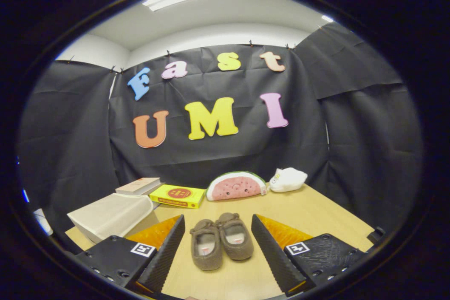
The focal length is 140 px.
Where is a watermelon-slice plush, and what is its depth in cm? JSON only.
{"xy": [236, 186], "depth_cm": 63.1}
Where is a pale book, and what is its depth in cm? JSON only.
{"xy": [139, 185], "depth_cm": 64.8}
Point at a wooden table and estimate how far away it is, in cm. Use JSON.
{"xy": [311, 212], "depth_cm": 38.3}
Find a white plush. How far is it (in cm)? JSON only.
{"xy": [287, 179], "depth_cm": 58.7}
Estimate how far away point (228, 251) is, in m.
0.23
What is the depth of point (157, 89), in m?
0.96
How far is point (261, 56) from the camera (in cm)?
87.2
